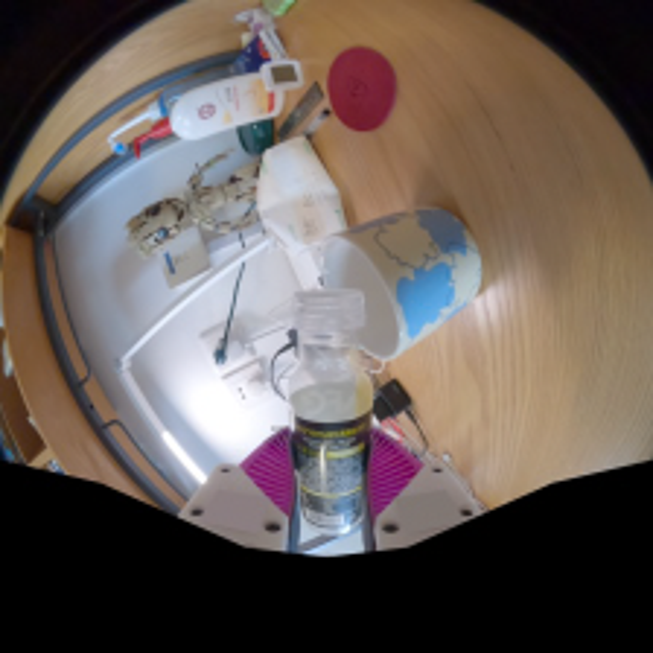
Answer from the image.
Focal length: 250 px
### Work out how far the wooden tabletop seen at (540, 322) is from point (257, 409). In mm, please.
Estimated: 509 mm.

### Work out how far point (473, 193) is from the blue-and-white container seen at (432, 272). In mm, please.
Estimated: 65 mm.

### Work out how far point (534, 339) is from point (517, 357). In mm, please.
Estimated: 25 mm.

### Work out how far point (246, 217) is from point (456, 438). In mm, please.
Estimated: 428 mm.

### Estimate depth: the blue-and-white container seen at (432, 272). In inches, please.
The depth is 4.9 in.

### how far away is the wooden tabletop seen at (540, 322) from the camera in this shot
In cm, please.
Maybe 11.9 cm.

